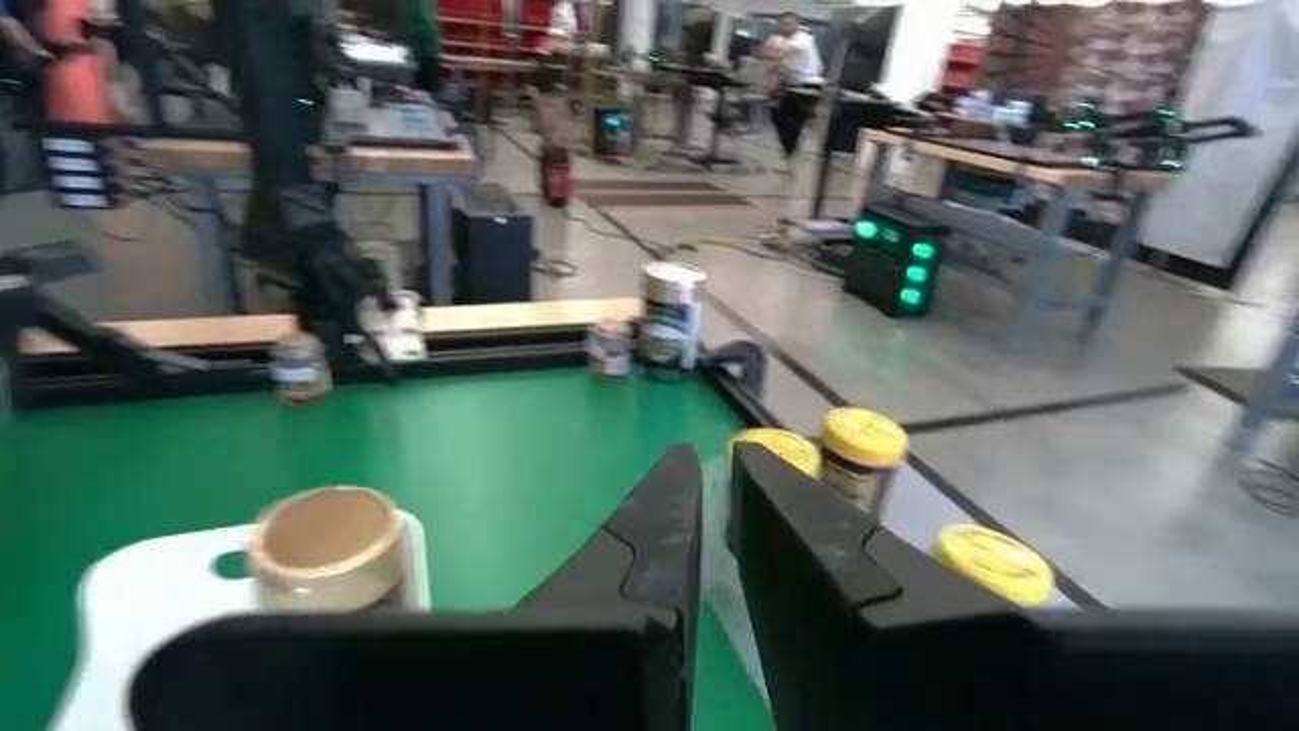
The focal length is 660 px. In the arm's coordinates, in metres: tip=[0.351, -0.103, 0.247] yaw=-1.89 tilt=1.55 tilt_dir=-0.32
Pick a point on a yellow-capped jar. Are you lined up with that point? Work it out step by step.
Yellow-capped jar: at (863, 437)
Going straight down, the gripper lands: below the image
Error right in the image ≈ 0.129 m
Error up in the image ≈ 0.253 m
Image right, in the arm's axes = (cos(yaw), sin(yaw)) = (cos(-1.89), sin(-1.89)) = (-0.314, -0.949)
Image up, in the arm's axes = (-sin(yaw), cos(yaw)) = (0.949, -0.314)
Move = error right × image right + error up × image up = 0.129 × (-0.314, -0.949) + 0.253 × (0.949, -0.314) = (0.200, -0.202) m
Target = tip + move = (0.351, -0.103) + (0.200, -0.202) = (0.551, -0.305) m
Length of the move = √(0.200² + (-0.202)²) = 0.284 m
Lined up (within 0.02 m)? 0.284 ≥ 0.02, so no
